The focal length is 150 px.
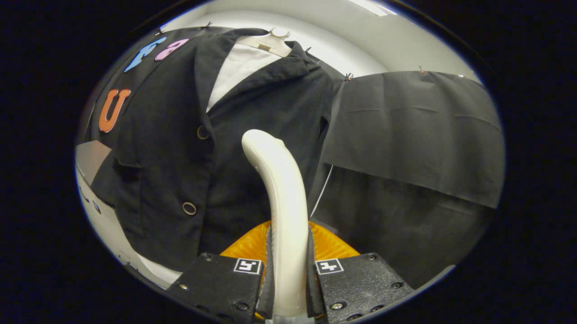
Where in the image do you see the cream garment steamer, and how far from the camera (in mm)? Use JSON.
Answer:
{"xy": [279, 198], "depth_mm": 113}

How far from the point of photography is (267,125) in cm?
21.0

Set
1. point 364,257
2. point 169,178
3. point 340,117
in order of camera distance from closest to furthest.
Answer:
1. point 364,257
2. point 169,178
3. point 340,117

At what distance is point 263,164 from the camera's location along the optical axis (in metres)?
0.127

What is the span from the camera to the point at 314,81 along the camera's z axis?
0.814 ft

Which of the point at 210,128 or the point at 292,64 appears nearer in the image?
the point at 210,128

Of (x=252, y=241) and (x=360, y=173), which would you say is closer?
(x=252, y=241)

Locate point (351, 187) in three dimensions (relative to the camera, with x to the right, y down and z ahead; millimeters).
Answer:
(304, 144, 703)

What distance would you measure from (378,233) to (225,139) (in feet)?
2.239

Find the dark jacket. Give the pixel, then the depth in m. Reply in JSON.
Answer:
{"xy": [189, 148], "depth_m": 0.162}

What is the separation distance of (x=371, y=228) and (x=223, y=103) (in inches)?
28.40

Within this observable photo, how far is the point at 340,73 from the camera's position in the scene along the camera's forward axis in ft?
2.735

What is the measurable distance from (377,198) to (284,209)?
0.602 metres

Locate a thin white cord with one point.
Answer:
(322, 189)

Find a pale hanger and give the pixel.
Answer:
[270, 40]

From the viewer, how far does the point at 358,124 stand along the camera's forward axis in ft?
2.266

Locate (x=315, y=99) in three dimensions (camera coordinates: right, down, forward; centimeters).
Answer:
(4.4, -14.4, 25.4)

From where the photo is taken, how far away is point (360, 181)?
65.6cm

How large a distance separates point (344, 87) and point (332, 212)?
0.940m

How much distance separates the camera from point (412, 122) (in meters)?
0.421

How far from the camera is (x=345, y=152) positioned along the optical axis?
2.406ft
